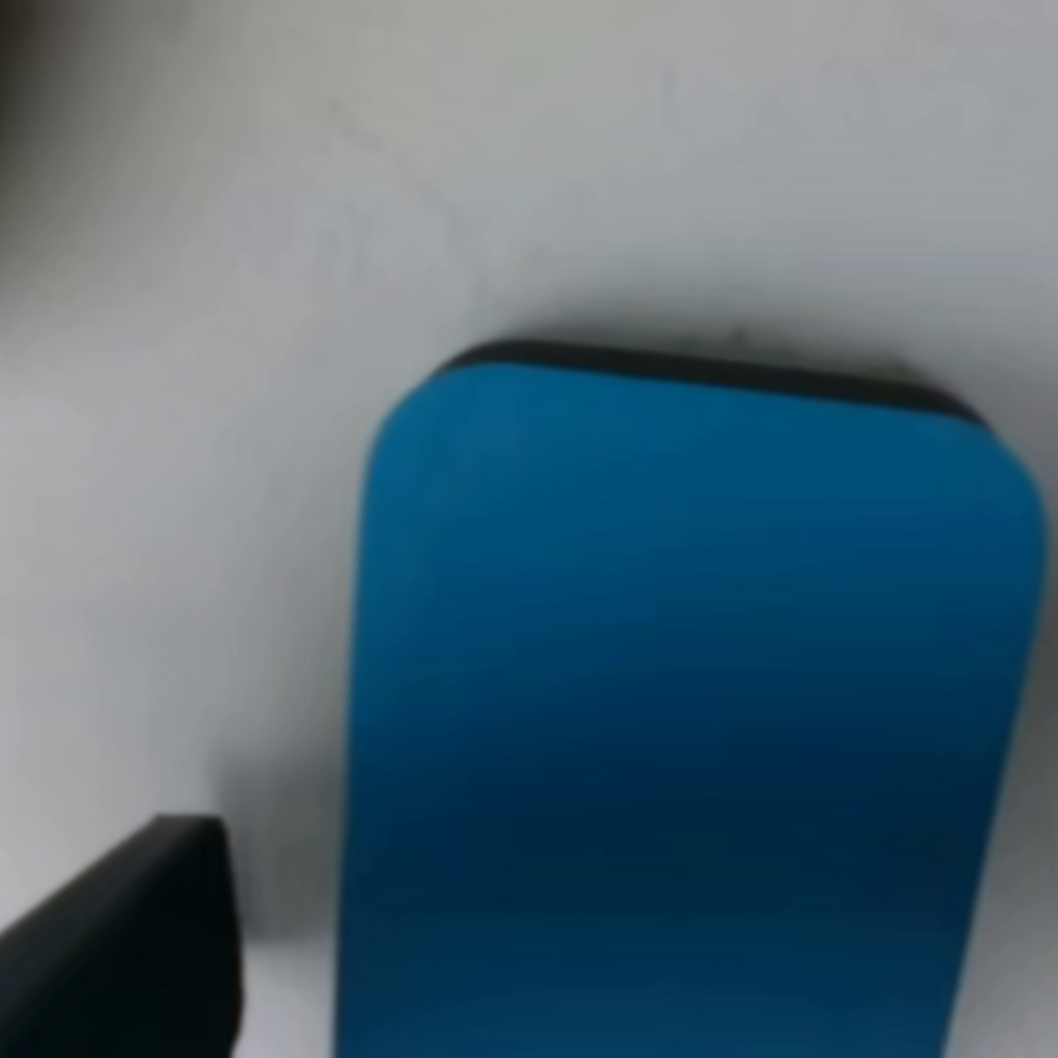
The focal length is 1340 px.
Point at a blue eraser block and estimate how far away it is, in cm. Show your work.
Pixel: (677, 706)
Opposite edges: (350, 695), (1010, 732)
Apparent size = sqrt((1010 - 350)^2 + (732 - 695)^2) = 661 px
Physical size: about 5.7 cm
Depth = focal length * physical size / apparent size = 1340 * 5.7 / 661 = 11.6 cm
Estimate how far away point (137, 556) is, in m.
0.130
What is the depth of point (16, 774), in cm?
13.6
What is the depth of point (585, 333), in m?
0.125
